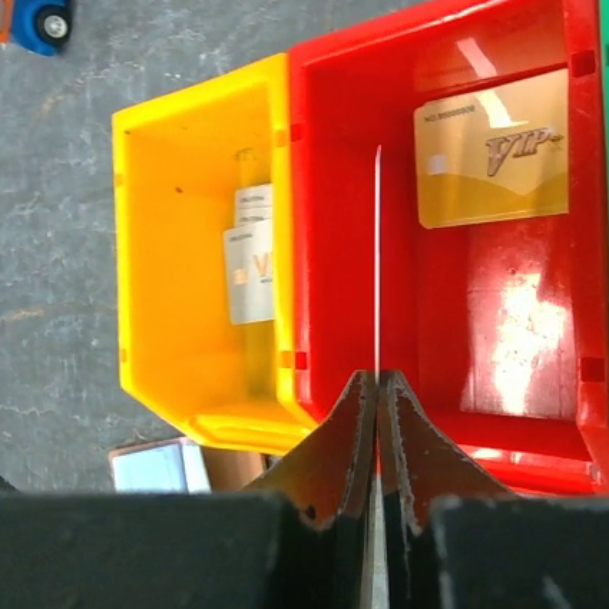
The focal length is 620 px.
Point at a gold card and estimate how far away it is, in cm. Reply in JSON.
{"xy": [490, 132], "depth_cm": 26.1}
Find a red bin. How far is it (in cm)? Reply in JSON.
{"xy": [482, 304], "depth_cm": 27.9}
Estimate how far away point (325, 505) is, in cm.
7.2
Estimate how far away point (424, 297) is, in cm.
29.5
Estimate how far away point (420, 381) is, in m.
0.296
